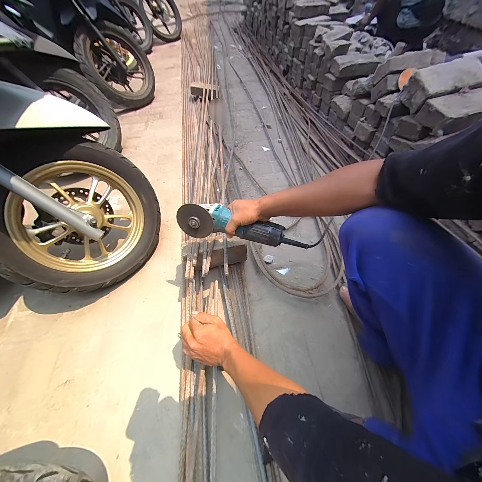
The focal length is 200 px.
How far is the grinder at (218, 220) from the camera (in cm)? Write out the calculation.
Endpoints: (182, 231), (305, 243)
Real size ≈ 31.3 cm
Apparent size = √((305 - 182)² + (243 - 231)²) = 124 px
Depth = focal length × real size / apparent size = 200 × 31.3 / 124 = 50.5 cm
